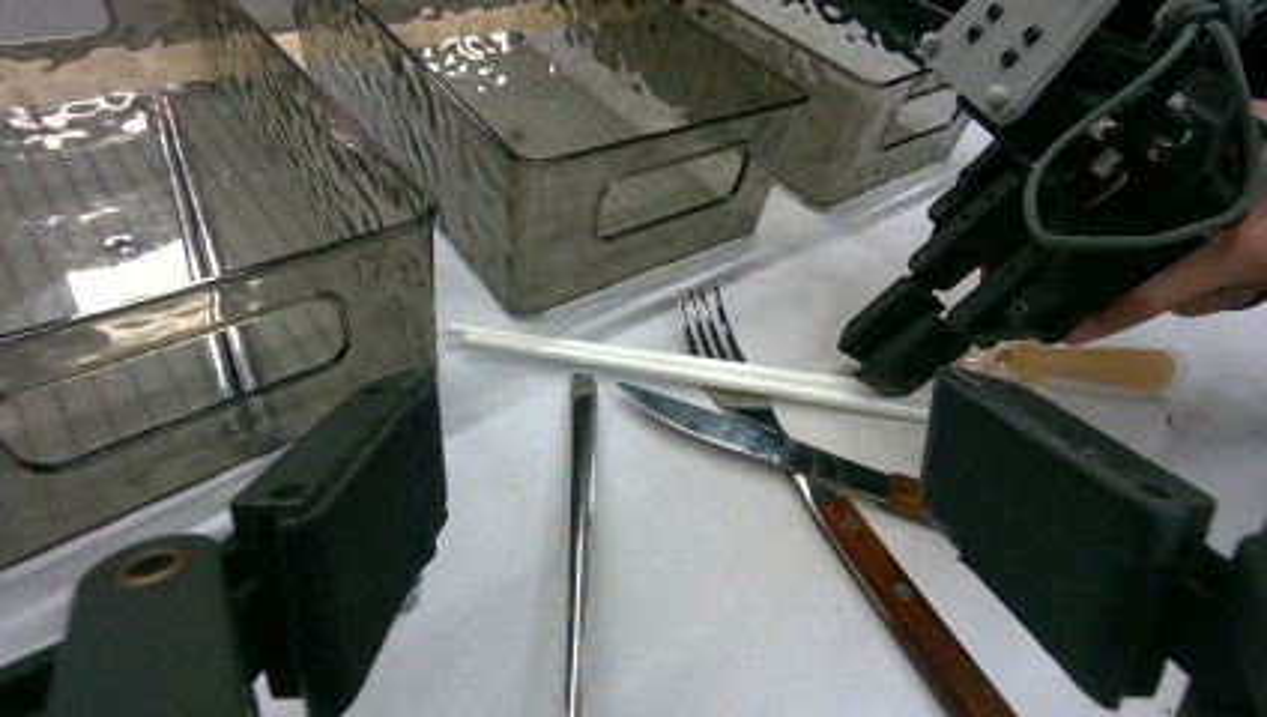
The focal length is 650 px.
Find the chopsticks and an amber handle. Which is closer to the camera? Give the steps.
Chopsticks: pixel (643, 359), depth ≈ 26.7 cm
Amber handle: pixel (1083, 365), depth ≈ 30.1 cm
Compare the depths: 26.7 < 30.1
Closer: chopsticks
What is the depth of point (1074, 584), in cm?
7.1
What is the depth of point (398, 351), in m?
0.222
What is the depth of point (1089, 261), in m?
0.196
